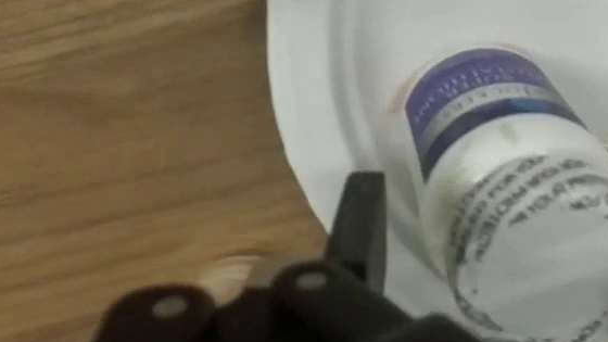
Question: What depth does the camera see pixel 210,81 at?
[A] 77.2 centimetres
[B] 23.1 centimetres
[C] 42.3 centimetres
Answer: [B] 23.1 centimetres

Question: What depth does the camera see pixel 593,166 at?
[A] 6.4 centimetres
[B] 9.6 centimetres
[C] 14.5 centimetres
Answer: [C] 14.5 centimetres

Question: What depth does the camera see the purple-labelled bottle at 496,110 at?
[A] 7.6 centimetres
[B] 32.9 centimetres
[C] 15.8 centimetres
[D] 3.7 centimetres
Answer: [C] 15.8 centimetres

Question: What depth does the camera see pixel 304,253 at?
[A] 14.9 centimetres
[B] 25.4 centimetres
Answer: [B] 25.4 centimetres

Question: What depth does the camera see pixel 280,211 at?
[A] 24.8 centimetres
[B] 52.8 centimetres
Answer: [A] 24.8 centimetres

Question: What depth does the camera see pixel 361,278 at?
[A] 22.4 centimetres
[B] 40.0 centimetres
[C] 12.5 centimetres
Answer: [C] 12.5 centimetres

